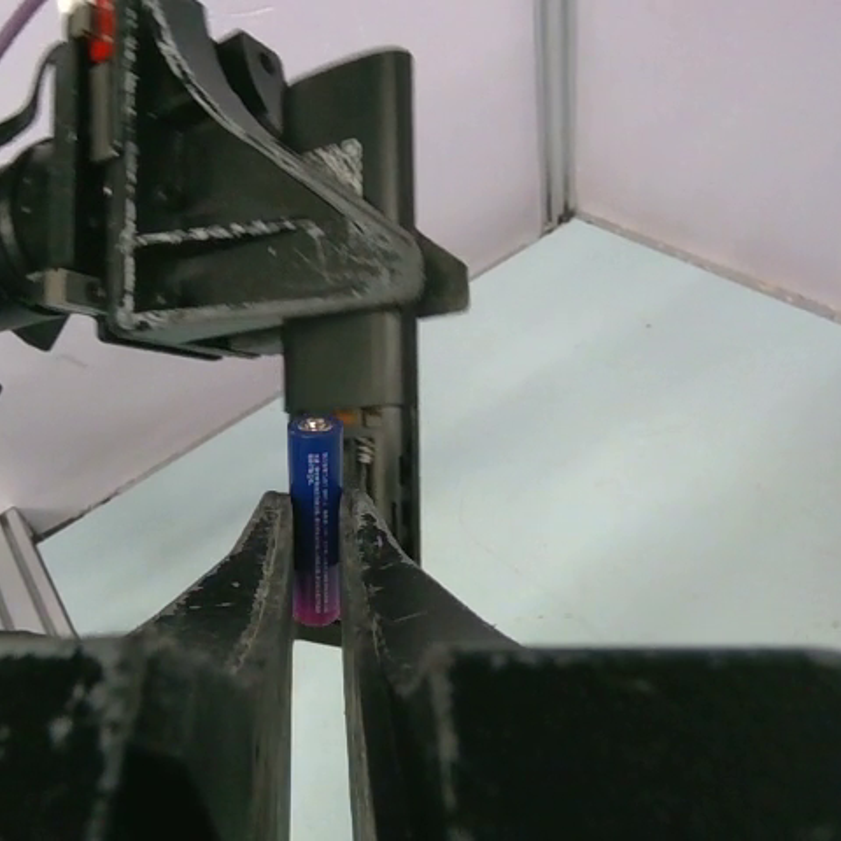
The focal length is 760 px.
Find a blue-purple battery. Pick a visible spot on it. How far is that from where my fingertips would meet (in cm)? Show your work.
Where the fingertips would meet: at (318, 510), depth ≈ 14.9 cm
Blue-purple battery: at (312, 428), depth ≈ 14.2 cm
Forward = object depth - fingertip depth = 14.2 - 14.9 = -0.7 cm
Right of the fingertips ≈ -0.1 cm
Down from the fingertips ≈ -1.6 cm
Straight-line distance = √(forward² + right² + down²) = √((-0.7)² + (-0.1)² + (-1.6)²) = 1.7 cm
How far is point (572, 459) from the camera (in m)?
0.64
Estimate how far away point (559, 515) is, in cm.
60.1
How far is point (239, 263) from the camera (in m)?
0.20
